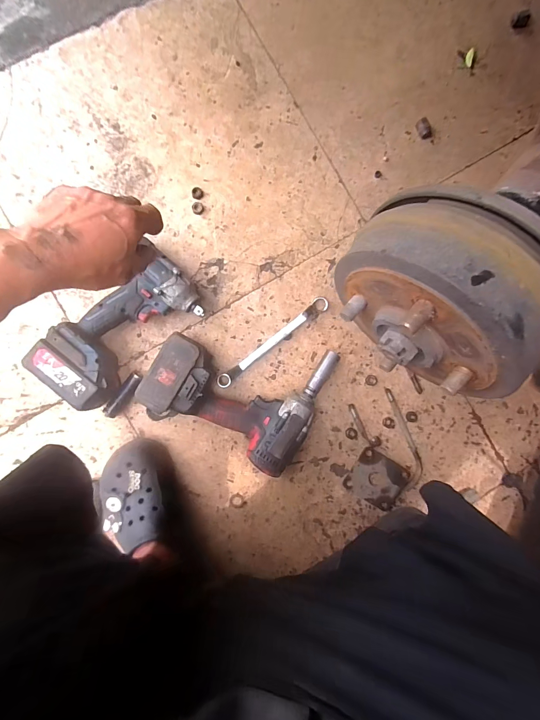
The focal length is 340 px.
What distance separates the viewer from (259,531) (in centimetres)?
54.4

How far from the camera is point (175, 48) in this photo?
1.772 ft

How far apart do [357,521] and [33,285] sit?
0.55 m

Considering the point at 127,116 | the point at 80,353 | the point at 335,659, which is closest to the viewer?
the point at 335,659

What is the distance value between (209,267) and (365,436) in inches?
14.80

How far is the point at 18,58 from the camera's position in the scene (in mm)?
523

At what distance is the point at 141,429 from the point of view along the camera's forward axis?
0.53m

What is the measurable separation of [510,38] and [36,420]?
1.00 meters

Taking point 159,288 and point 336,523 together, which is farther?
point 336,523

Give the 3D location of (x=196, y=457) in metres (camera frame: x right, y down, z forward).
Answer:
(-0.116, 0.155, 0.535)

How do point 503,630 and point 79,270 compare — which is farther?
point 79,270

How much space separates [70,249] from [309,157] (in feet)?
1.49

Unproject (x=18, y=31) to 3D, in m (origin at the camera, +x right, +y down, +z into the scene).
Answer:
(-0.395, -0.516, 0.528)

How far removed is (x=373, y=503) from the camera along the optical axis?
0.55 metres

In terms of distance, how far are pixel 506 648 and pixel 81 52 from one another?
0.85m

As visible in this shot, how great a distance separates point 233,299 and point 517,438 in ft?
1.76

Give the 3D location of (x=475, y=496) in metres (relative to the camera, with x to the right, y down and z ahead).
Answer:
(0.337, 0.223, 0.551)

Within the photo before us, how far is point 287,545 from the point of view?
546 mm

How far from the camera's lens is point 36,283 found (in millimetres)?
236

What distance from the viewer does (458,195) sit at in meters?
0.21

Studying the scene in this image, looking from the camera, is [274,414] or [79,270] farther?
[274,414]

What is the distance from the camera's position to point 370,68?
0.56 m

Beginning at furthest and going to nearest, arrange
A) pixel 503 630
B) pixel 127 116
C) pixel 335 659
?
pixel 127 116, pixel 335 659, pixel 503 630
